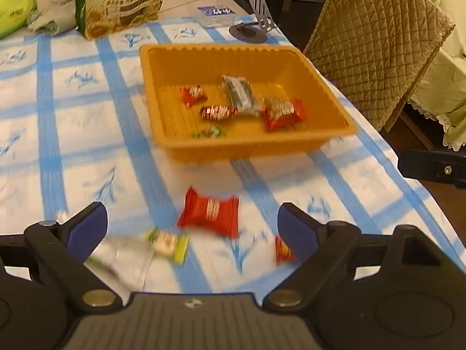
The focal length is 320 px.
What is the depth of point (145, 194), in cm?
36.2
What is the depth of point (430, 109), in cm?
158.5
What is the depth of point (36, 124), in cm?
41.6
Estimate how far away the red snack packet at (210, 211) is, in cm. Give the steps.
Actual size ≈ 3.8 cm
Endpoints: (207, 231), (214, 197)
Apparent size = √((214 − 207)² + (231 − 197)²) = 35 px
Distance = focal length × actual size / apparent size = 320 × 3.8 / 35 = 34.7 cm
